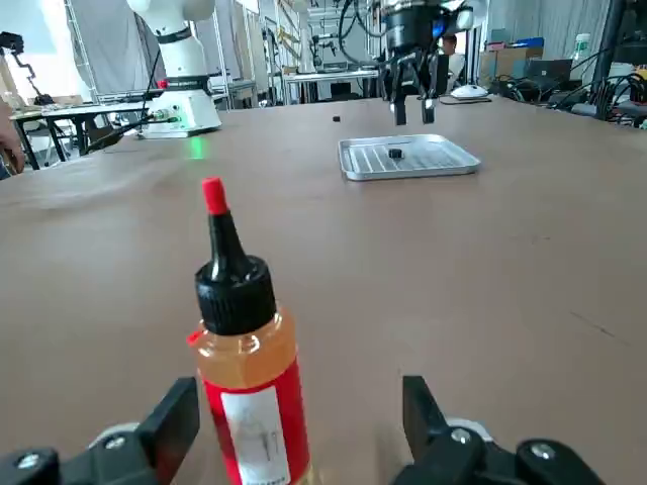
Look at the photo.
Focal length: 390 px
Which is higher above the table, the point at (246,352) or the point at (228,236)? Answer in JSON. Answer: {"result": "point at (228,236)"}
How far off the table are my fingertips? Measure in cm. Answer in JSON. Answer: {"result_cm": 4.2}
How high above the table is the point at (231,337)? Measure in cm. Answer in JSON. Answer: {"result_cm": 8.7}
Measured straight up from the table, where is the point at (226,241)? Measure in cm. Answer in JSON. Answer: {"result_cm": 11.4}
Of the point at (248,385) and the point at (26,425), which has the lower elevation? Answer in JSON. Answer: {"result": "point at (26,425)"}
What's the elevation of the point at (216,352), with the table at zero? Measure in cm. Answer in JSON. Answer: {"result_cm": 8.3}
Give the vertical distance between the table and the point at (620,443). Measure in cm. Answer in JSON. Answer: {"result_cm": 0.0}
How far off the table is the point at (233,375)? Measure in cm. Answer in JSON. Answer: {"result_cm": 7.6}
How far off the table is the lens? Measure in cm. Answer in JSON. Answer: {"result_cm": 15.6}
